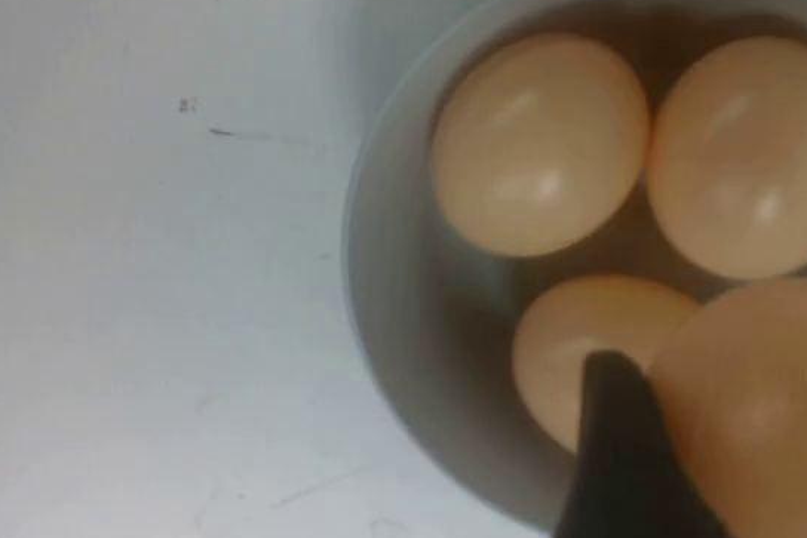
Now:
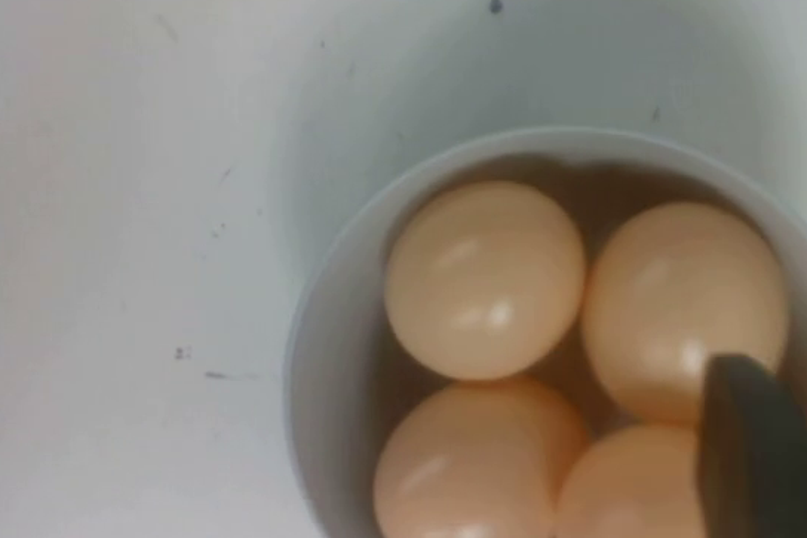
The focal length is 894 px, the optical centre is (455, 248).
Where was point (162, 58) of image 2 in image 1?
out of view
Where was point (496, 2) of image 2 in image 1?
out of view
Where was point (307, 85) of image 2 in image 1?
out of view
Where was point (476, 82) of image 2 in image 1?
out of view
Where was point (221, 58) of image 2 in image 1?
out of view
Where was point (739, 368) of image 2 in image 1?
on the gripper
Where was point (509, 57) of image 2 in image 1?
out of view
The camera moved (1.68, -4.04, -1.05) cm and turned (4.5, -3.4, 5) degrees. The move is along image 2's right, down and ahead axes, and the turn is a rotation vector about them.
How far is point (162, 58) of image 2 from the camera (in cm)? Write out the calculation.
Same point in image 1: out of view, so can't triangulate
Depth by eye ≈ 24.8 cm
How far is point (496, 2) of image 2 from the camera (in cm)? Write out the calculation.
Same point in image 1: out of view, so can't triangulate
Depth by eye ≈ 22.9 cm
